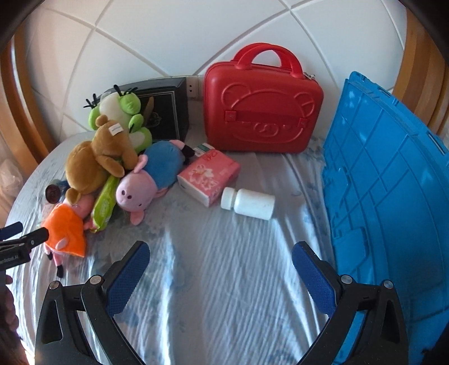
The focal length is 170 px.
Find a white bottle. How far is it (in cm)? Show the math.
Pixel: (248, 203)
Endpoints: (221, 196), (273, 208)
Apparent span = √((273 − 221)² + (208 − 196)²) = 53 px
Actual span ≈ 10.0 cm
Depth = focal length × actual span / apparent span = 170 × 10.0 / 53 = 32.1 cm
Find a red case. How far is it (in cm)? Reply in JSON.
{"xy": [259, 108], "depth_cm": 34.4}
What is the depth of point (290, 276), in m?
0.266
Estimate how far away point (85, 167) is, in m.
0.252
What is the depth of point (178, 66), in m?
0.402
